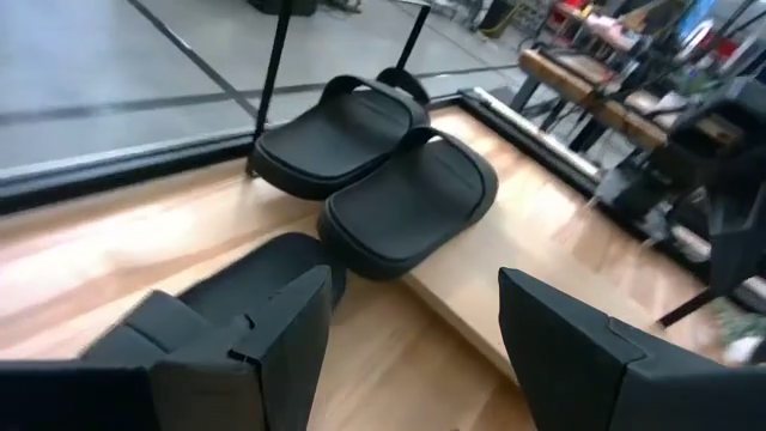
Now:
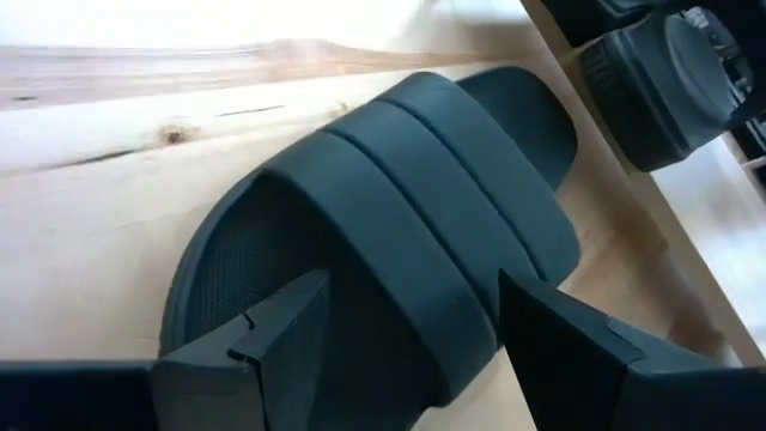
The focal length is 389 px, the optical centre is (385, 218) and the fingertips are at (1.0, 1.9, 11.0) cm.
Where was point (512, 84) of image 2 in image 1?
[289, 246]
